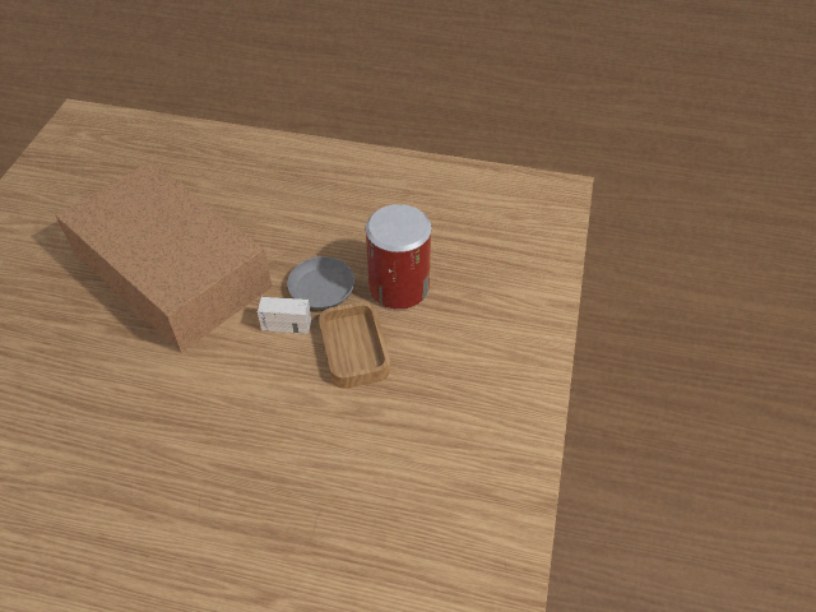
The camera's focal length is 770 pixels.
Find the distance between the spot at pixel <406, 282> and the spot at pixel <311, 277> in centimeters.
Approx. 13.7 cm
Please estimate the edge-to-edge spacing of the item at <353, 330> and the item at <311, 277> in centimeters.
Approx. 0.8 cm
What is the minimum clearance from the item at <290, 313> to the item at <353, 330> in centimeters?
Approx. 1.3 cm
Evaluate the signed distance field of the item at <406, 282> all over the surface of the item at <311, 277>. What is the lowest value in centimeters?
Approx. 1.7 cm
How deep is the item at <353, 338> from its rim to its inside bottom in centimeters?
Approx. 1.6 cm
